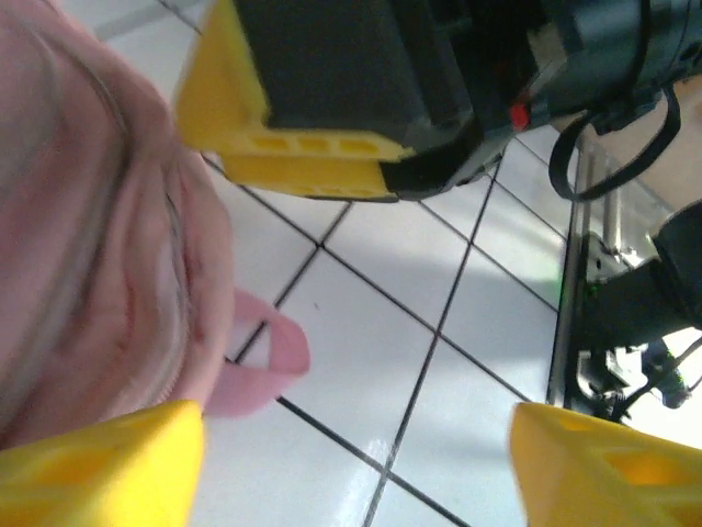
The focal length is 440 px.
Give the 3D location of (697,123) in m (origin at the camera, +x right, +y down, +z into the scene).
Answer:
(0.436, -0.178, 0.538)

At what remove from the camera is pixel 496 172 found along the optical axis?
0.43m

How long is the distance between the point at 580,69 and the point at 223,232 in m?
0.16

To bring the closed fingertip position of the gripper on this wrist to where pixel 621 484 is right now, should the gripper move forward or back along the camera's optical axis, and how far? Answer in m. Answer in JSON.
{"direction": "back", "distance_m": 0.033}

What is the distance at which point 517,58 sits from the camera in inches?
4.24

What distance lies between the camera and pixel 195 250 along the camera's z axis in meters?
0.20

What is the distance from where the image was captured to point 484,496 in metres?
0.26

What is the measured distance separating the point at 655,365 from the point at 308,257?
333mm

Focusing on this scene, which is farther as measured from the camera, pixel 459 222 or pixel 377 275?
pixel 459 222

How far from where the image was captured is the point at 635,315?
343mm

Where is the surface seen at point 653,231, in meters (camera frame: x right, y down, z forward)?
(0.378, -0.043, 0.533)

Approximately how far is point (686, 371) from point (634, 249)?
5.87 inches

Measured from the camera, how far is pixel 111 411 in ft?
0.55

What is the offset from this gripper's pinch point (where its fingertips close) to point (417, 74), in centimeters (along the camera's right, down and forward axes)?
(1.4, -7.7, 0.3)

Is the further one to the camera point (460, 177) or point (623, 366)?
point (623, 366)

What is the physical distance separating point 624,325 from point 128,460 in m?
0.39

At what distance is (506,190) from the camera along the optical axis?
0.43 meters

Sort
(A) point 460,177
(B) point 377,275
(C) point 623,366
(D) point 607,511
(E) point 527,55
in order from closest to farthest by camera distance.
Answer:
(D) point 607,511 → (E) point 527,55 → (A) point 460,177 → (B) point 377,275 → (C) point 623,366

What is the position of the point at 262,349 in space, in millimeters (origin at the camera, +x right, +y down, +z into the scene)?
(-46, 45, 233)

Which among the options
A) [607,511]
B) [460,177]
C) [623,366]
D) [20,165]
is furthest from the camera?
[623,366]

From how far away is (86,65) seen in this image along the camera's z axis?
19.8 cm

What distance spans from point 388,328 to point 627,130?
0.50m

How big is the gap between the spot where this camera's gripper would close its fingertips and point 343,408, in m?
0.15

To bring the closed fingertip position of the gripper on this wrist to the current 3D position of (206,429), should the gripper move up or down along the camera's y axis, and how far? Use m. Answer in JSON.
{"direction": "down", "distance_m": 0.043}

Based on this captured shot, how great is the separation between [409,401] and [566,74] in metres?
0.20

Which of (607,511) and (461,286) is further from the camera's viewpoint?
(461,286)

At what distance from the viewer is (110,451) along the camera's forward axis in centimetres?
7.0
